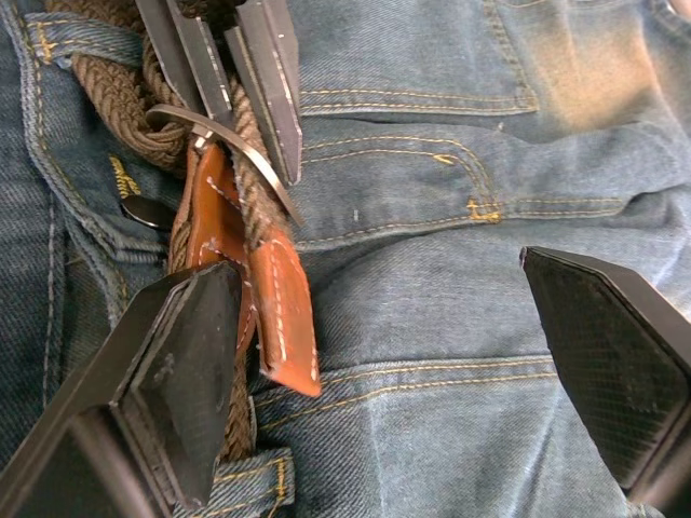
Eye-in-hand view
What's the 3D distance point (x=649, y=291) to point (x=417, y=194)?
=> Approximately 110 millimeters
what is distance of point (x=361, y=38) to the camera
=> Approximately 191 millimeters
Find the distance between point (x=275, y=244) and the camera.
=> Approximately 101 millimeters
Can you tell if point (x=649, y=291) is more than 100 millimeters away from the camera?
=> No
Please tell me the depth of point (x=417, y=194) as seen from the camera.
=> Approximately 174 millimeters
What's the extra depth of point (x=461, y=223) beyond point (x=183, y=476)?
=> Approximately 114 millimeters
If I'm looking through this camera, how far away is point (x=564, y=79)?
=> Approximately 260 millimeters
